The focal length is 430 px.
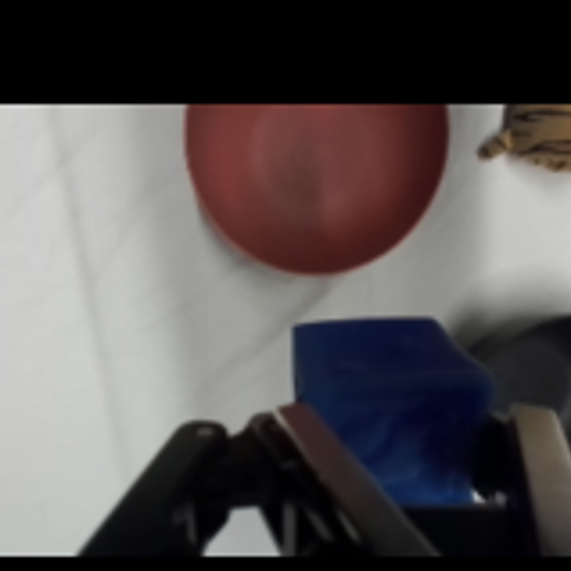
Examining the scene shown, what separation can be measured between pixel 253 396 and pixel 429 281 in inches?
7.27

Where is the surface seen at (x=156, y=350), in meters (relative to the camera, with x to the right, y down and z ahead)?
(-0.112, 0.056, 0.373)

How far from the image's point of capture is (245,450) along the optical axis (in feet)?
0.337

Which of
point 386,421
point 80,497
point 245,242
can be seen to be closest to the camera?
point 386,421

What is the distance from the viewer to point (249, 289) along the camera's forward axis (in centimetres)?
37.0

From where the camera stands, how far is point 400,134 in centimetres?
34.3

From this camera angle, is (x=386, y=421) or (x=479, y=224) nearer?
(x=386, y=421)

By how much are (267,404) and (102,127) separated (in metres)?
0.261

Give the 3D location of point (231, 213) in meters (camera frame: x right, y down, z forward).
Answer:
(-0.039, -0.052, 0.326)

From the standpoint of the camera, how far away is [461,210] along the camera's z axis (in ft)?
1.214

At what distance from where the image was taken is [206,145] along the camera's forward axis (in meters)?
0.317

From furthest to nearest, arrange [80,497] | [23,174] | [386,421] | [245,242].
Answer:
[80,497]
[23,174]
[245,242]
[386,421]

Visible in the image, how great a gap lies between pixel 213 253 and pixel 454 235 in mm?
202

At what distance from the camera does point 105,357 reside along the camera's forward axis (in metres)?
0.372

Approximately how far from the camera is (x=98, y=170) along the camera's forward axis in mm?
352

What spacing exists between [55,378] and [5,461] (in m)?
0.096

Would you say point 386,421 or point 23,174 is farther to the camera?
point 23,174

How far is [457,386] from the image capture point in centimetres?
11.6

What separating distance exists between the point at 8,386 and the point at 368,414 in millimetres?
369

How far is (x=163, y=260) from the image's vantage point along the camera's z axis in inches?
14.30

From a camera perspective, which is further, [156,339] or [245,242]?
[156,339]

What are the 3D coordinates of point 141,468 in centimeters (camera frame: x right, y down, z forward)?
(-13.3, 17.0, 38.7)

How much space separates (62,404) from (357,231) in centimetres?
29.4
